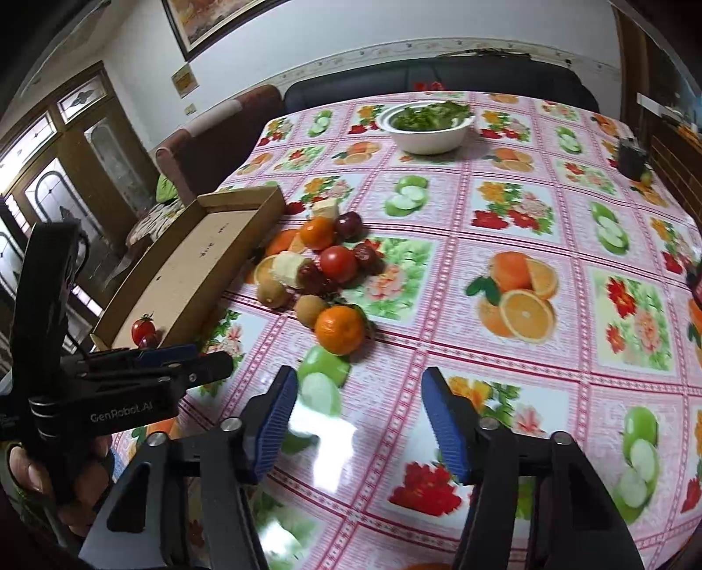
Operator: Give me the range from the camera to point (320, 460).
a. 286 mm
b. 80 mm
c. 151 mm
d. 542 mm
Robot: c
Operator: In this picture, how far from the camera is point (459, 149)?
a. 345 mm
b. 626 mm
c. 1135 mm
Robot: a
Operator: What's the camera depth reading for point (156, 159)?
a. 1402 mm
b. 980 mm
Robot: b
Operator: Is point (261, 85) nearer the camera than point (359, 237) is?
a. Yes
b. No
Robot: b
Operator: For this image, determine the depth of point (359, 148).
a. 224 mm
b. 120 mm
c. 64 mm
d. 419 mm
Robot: d
